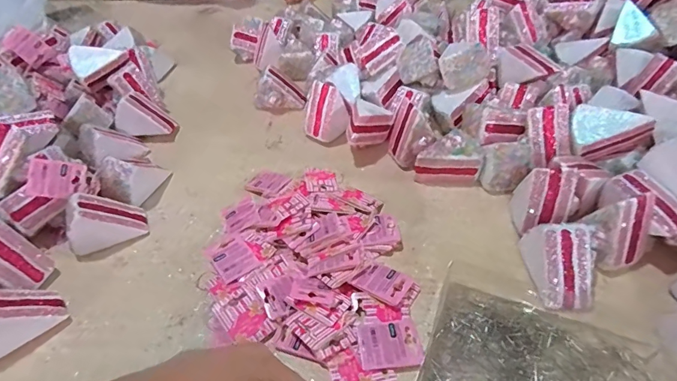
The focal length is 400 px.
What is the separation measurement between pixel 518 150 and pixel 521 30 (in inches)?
11.85

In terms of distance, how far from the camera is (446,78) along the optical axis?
25.50 inches

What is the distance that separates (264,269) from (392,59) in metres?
0.431

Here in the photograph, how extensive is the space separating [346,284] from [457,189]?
0.770 ft

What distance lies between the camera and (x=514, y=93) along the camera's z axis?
620 mm

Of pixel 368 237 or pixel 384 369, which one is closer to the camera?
pixel 384 369

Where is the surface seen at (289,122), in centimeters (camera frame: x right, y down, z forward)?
(-8.7, -12.0, 71.2)

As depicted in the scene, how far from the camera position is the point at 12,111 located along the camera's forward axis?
59.0 cm

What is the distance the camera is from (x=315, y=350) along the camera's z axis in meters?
0.392

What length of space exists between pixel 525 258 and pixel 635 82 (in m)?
0.453

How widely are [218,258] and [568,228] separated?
0.394 metres

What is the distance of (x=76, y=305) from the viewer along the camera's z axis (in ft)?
1.479

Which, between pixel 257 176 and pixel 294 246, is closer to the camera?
pixel 294 246

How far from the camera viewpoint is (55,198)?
0.505 m

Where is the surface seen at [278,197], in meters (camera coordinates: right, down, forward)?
(-0.081, 0.010, 0.541)

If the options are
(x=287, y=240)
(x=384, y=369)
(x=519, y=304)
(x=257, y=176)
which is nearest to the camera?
(x=384, y=369)

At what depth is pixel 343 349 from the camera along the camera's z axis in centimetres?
39.9

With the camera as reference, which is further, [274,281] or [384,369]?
[274,281]

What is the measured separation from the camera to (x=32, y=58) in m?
0.707

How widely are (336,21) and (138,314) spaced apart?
722 millimetres

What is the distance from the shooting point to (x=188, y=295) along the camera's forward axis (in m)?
0.458

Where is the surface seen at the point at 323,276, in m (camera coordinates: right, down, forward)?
(-0.017, 0.097, 0.450)

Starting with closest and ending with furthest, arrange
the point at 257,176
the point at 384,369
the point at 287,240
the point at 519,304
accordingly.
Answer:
the point at 384,369 → the point at 519,304 → the point at 287,240 → the point at 257,176
